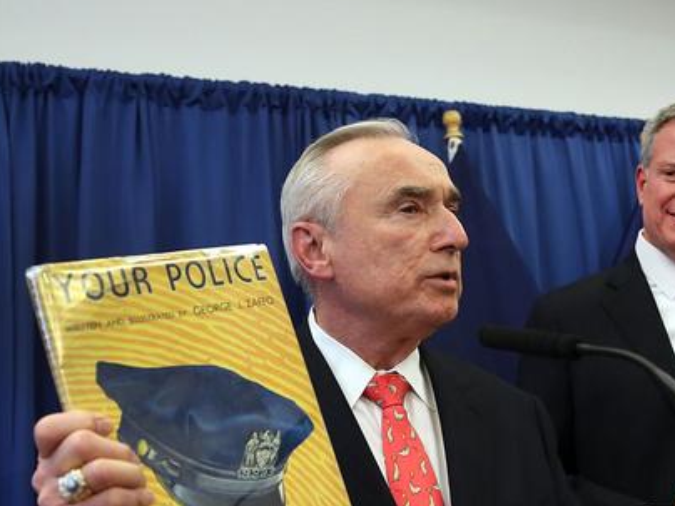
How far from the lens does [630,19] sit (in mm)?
3667

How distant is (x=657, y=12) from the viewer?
3722mm

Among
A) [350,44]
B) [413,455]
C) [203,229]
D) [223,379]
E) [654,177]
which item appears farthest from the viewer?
[350,44]

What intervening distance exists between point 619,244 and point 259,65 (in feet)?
4.88

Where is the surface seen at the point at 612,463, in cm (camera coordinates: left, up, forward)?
(-68, -52, 200)

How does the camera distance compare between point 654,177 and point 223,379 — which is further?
point 654,177

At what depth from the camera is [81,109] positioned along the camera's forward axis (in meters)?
2.78

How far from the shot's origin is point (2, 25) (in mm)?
2899

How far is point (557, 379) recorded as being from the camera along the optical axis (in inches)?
83.3

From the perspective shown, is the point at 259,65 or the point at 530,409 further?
the point at 259,65

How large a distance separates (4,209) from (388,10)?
1597 mm

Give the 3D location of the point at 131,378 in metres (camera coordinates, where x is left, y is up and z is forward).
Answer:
(0.22, -0.14, 0.95)

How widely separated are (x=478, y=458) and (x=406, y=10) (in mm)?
2327

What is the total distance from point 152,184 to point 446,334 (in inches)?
41.1

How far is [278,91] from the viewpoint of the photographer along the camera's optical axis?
296 cm

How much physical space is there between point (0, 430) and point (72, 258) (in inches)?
21.0

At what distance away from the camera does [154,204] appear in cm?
273

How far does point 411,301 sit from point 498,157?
5.75 feet

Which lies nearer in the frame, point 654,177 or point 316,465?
point 316,465

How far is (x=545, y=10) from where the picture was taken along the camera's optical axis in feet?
11.6

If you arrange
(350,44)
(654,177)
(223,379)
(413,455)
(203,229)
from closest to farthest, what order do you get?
(223,379) → (413,455) → (654,177) → (203,229) → (350,44)

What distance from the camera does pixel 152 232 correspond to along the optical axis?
266cm

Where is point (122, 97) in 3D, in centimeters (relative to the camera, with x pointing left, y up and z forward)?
(66, 48, 283)
